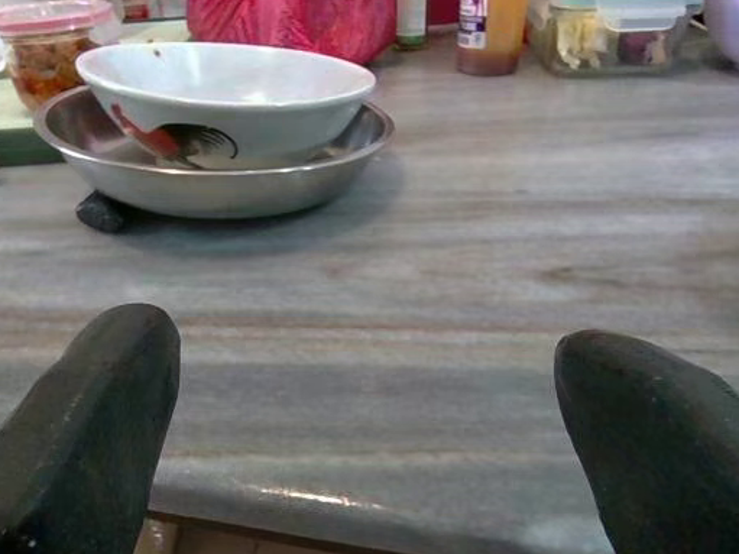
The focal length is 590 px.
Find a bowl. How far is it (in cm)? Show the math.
Location: (194, 120)
Edge pixels: (98, 101), (355, 112)
Span in the image = √((355 - 98)² + (112 - 101)²) = 257 px
Actual span ≈ 11.8 cm
Distance from the camera = focal length × actual span / span in the image = 590 × 11.8 / 257 = 27.1 cm
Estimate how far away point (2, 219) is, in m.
0.306
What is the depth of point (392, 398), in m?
0.186
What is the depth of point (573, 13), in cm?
43.3
